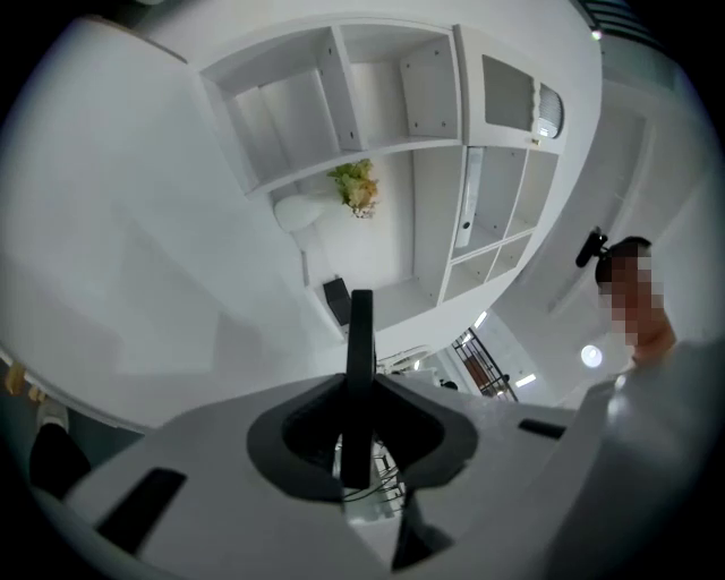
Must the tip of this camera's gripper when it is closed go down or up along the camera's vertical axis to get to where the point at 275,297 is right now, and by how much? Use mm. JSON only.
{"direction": "up", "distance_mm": 38}

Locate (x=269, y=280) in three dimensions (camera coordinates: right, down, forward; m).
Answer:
(-0.168, -0.016, 0.288)

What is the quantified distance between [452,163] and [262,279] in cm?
53.3

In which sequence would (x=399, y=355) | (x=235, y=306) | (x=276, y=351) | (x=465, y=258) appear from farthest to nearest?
1. (x=399, y=355)
2. (x=465, y=258)
3. (x=276, y=351)
4. (x=235, y=306)

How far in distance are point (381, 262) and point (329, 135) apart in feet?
1.860

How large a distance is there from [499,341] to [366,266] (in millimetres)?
5328

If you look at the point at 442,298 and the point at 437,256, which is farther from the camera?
the point at 442,298

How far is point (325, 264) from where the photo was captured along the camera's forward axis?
0.728 m

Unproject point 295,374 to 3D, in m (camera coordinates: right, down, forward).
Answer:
(-0.108, 0.139, 0.250)

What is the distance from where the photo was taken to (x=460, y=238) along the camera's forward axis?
0.521 m

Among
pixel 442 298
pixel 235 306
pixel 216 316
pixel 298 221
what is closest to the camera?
pixel 216 316

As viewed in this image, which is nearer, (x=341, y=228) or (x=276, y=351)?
(x=276, y=351)

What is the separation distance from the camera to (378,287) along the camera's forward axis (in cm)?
94.3

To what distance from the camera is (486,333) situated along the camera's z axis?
14.047ft

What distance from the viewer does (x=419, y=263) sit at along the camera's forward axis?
833 mm

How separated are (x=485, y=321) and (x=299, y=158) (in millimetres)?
5831

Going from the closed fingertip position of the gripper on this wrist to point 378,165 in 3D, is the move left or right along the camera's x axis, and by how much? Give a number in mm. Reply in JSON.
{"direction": "right", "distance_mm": 52}

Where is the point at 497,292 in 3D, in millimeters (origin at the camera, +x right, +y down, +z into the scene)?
(1554, 43, 1651)

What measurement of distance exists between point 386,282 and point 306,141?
2.426 ft

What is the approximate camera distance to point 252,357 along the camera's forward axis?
0.168 metres

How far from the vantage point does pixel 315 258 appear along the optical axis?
27.22 inches

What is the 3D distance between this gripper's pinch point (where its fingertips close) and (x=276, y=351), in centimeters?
17.9

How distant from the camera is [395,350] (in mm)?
1740

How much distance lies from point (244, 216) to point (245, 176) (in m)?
0.099

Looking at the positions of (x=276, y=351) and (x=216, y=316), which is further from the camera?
(x=276, y=351)

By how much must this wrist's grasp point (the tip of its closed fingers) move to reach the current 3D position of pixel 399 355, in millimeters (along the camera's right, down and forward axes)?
(423, 705, 1750)

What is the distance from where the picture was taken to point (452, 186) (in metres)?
0.411
